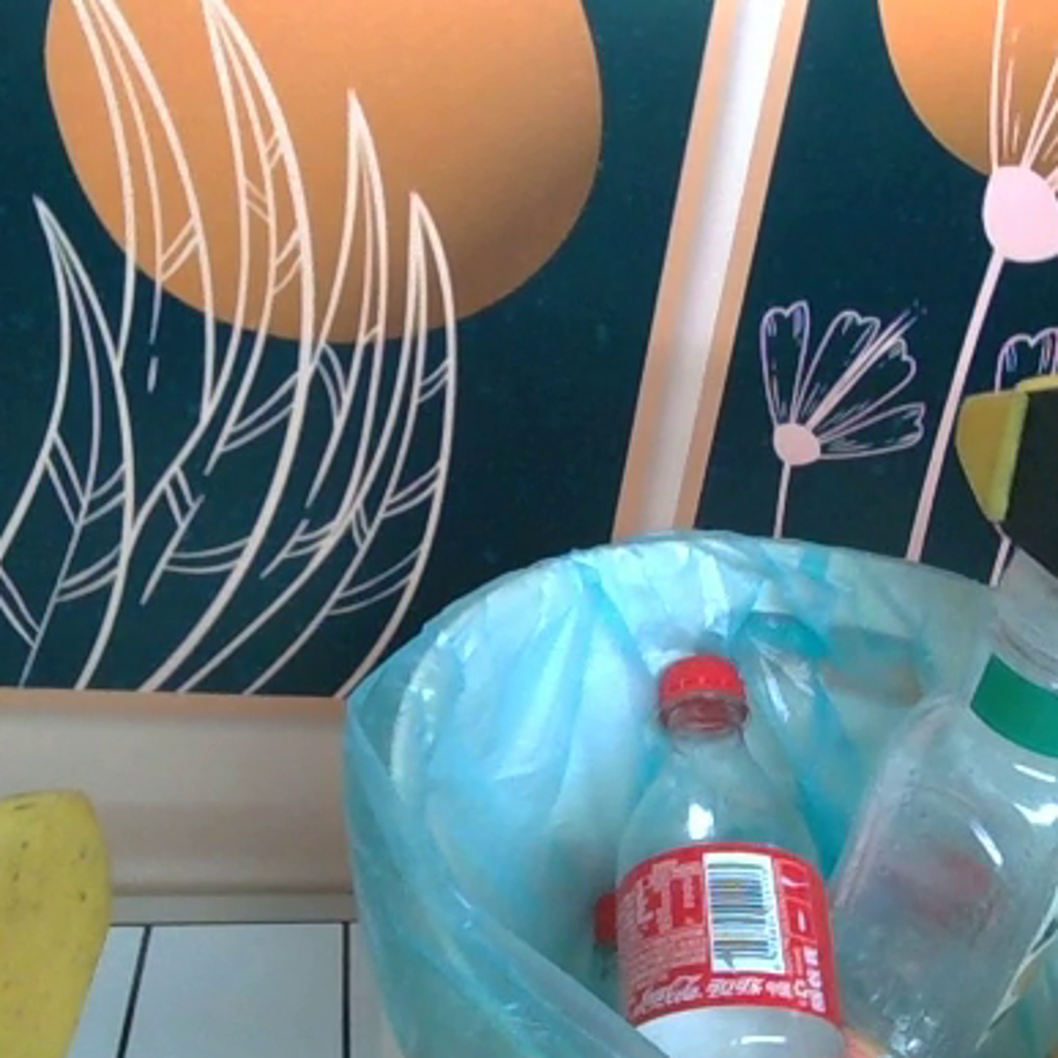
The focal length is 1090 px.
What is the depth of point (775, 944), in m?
0.288
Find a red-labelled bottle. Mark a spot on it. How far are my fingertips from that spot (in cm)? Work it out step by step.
Where the fingertips would meet: pixel (593, 848), depth ≈ 9.4 cm
Red-labelled bottle: pixel (725, 928), depth ≈ 29.1 cm
Forward = object depth − fingertip depth = 29.1 − 9.4 = 19.7 cm
Right of the fingertips ≈ 3.9 cm
Down from the fingertips ≈ 9.4 cm
Distance = √(forward² + right² + down²) = √(19.7² + 3.9² + 9.4²) = 22.2 cm
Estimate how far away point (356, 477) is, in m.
0.528
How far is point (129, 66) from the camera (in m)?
0.441
